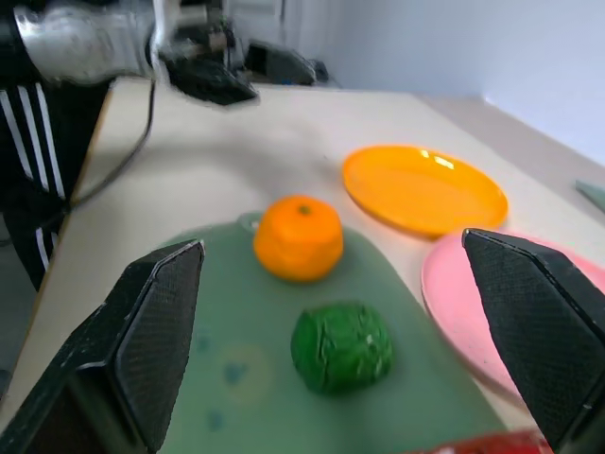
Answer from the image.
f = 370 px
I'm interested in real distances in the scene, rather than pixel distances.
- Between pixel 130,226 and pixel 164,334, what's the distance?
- 29.7 cm
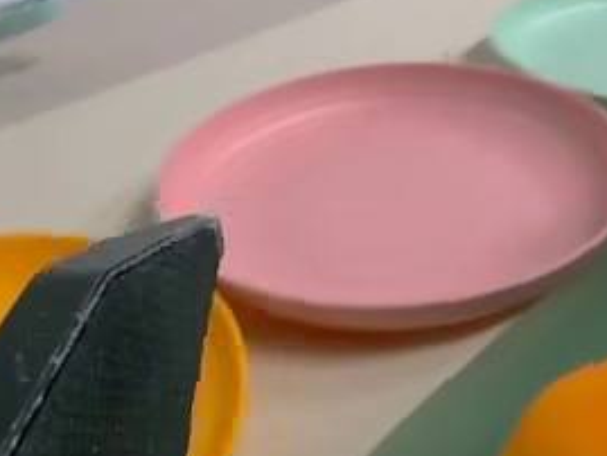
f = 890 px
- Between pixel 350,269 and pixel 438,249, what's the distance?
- 3.4 cm
